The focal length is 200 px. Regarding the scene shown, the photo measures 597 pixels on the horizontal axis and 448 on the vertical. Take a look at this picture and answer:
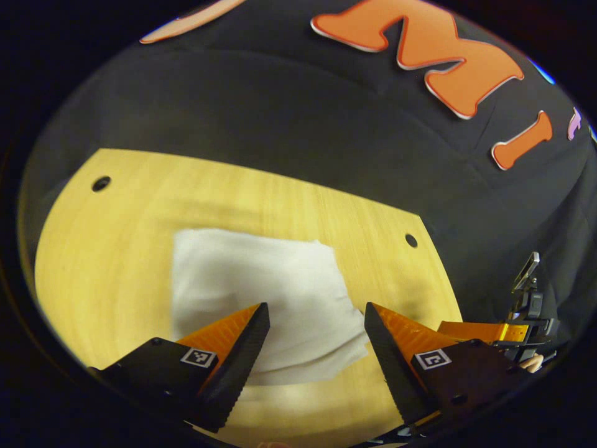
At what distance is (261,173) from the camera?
1.379ft

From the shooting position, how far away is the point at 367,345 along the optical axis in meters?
0.256

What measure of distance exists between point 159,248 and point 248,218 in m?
0.169

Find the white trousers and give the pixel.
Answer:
[262, 293]

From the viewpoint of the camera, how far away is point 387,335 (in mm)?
93

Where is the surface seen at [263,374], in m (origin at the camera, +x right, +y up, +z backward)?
(-0.054, -0.228, -0.191)

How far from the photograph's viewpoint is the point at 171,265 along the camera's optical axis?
25.0 cm

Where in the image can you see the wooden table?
[119,249]

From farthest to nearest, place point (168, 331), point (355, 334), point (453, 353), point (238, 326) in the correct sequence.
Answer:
point (355, 334)
point (168, 331)
point (238, 326)
point (453, 353)

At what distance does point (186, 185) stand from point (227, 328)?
0.334 m

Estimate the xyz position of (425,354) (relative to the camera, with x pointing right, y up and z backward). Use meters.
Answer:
(0.058, -0.071, -0.060)

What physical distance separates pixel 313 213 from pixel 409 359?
369 millimetres

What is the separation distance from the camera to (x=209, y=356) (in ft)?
0.221

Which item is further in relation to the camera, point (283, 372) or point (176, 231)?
point (176, 231)

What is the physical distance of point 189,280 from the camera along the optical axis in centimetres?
24.1

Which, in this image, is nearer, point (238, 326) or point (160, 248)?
point (238, 326)

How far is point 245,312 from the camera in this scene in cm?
13.4

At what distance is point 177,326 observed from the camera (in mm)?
198

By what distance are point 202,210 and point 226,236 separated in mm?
84
